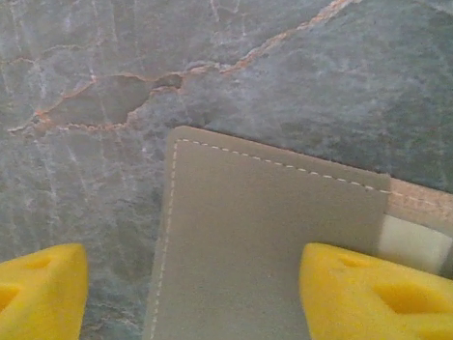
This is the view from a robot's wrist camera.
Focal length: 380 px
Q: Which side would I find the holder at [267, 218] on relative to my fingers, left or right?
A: Right.
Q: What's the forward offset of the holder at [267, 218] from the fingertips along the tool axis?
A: 1.1 centimetres along the approach axis.
